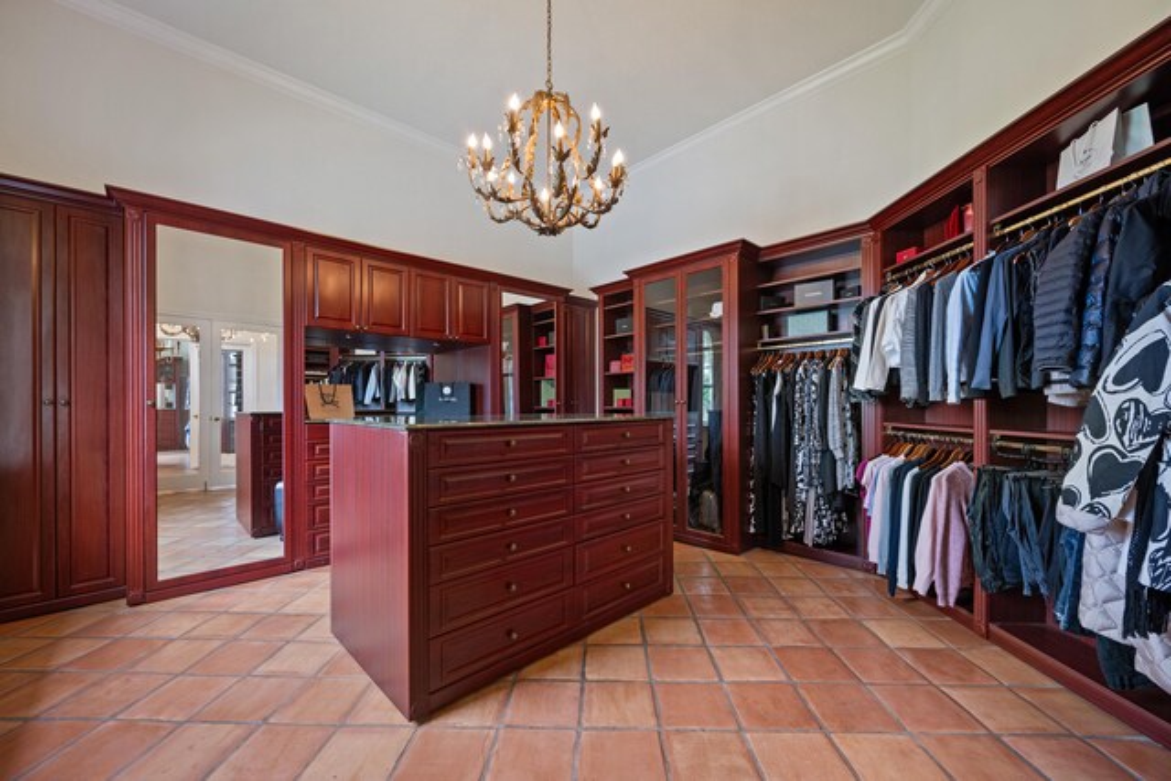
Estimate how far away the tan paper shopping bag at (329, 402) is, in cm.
326.0
